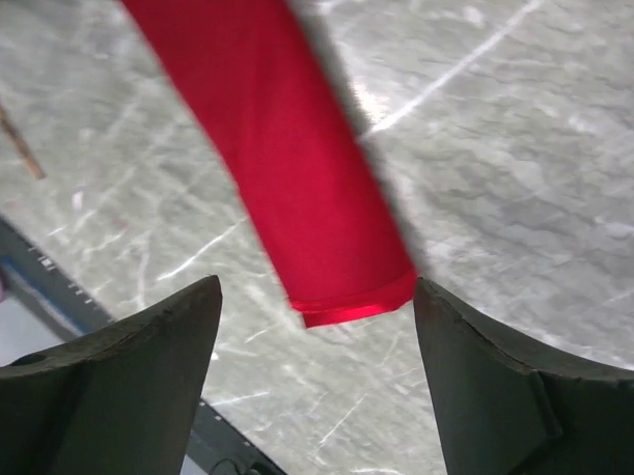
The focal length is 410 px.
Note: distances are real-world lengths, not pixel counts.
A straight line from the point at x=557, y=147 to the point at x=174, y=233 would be 10 inches long.
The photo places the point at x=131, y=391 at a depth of 3 inches.
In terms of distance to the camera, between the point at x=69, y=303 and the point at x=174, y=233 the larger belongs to the point at x=69, y=303.
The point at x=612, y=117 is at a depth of 6 inches.
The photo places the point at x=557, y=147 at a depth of 6 inches.
